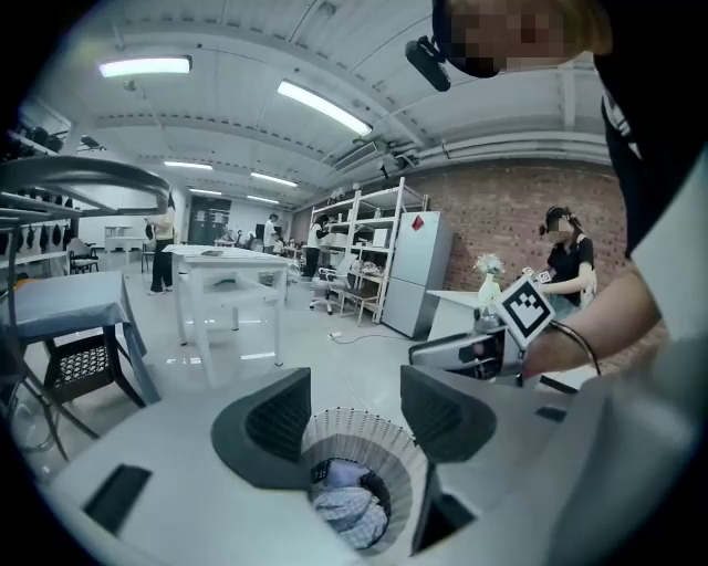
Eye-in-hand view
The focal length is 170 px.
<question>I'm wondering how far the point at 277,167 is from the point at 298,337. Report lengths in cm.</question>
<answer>440.9 cm.</answer>
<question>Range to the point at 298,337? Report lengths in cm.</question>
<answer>156.9 cm.</answer>
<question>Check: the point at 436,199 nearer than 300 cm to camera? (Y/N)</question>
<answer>Y.</answer>
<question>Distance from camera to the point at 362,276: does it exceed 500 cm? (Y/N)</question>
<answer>N.</answer>
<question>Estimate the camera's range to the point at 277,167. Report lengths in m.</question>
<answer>3.585 m.</answer>
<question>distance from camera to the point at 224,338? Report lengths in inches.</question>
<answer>48.3 in.</answer>
